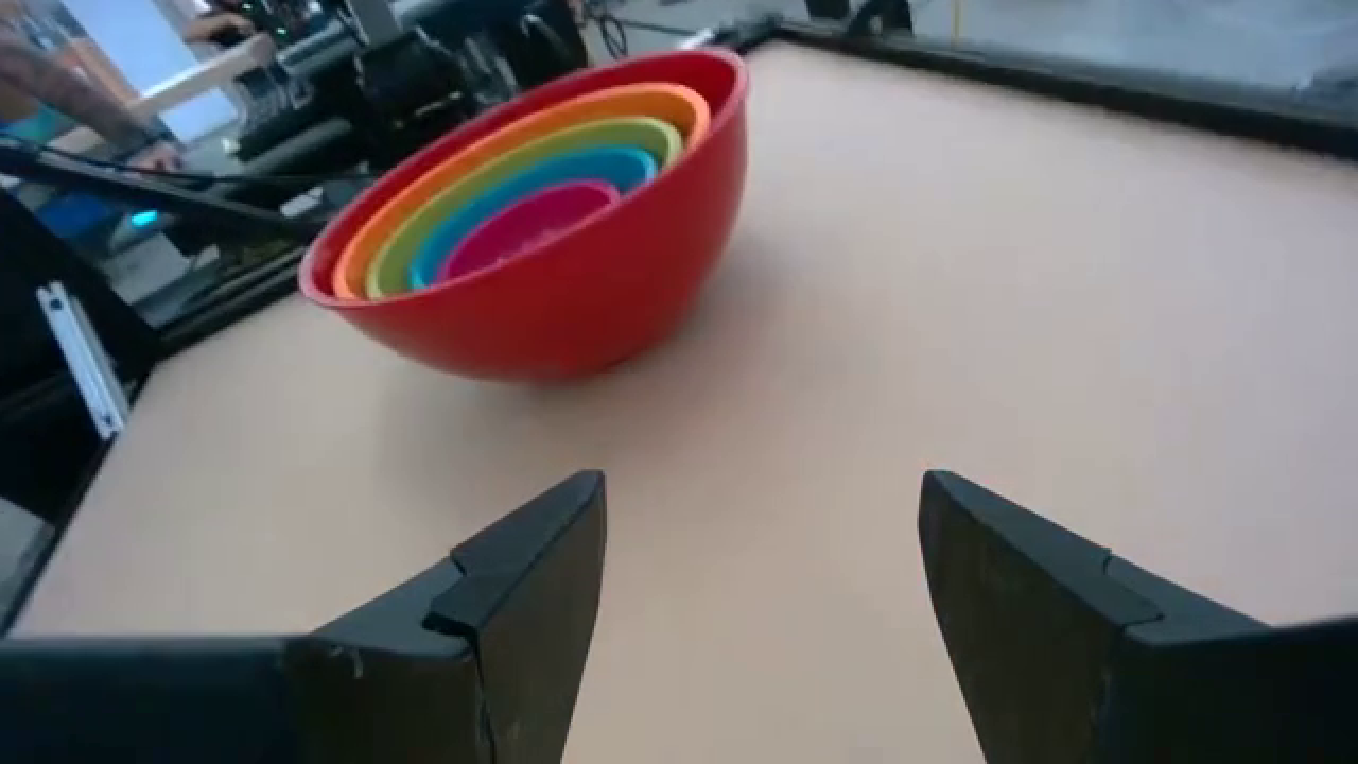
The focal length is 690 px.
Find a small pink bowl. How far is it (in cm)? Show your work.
Position in the image: (548, 211)
Edge pixels: (439, 267), (608, 183)
Size in pixels = sqrt((608 - 439)^2 + (267 - 183)^2) = 189 px
Actual size: about 11.6 cm
Depth = focal length * actual size / size in pixels = 690 * 11.6 / 189 = 42.3 cm
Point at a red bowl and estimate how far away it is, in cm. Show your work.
Position in the image: (548, 317)
Edge pixels: (363, 332), (746, 140)
Size in pixels = sqrt((746 - 363)^2 + (332 - 140)^2) = 428 px
Actual size: about 20.1 cm
Depth = focal length * actual size / size in pixels = 690 * 20.1 / 428 = 32.4 cm
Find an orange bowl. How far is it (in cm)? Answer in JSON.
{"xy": [667, 102], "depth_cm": 41.2}
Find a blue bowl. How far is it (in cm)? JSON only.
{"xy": [620, 166], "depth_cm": 42.6}
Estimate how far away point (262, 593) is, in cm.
35.9
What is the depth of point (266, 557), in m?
0.382
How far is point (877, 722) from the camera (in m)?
0.203
